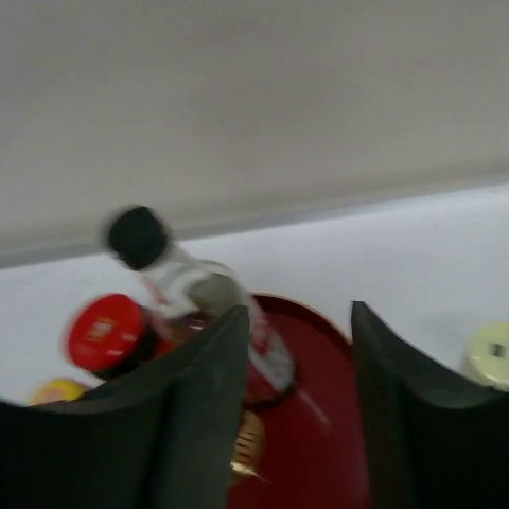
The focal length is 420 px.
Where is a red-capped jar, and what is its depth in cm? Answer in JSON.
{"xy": [112, 338], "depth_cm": 32.4}
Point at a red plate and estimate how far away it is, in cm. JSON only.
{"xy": [310, 467], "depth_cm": 36.7}
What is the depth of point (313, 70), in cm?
38.8
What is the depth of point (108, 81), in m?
0.398
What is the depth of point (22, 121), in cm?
43.8
